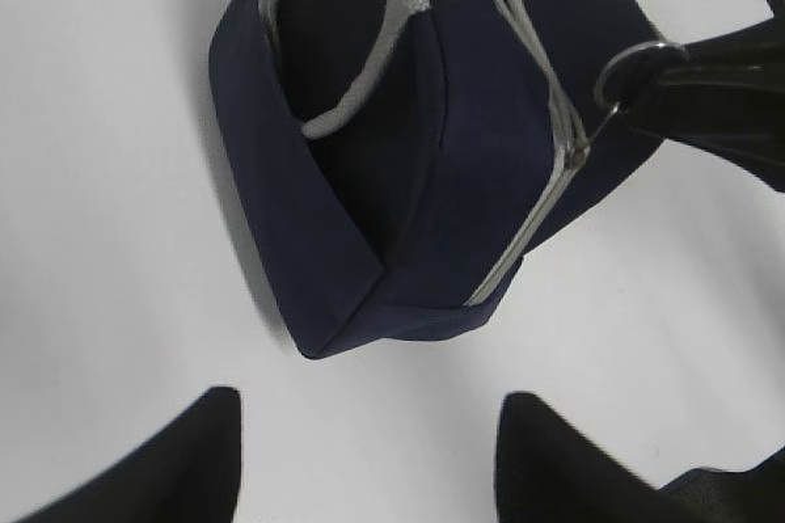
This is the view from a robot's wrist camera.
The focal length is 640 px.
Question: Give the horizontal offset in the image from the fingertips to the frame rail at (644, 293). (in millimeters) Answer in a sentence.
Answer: I'd need a view that shows the frame rail, and this one doesn't.

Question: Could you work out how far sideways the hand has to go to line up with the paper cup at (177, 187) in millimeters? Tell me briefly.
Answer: The camera can't see the paper cup from here.

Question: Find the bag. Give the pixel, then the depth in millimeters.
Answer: (379, 197), 288 mm

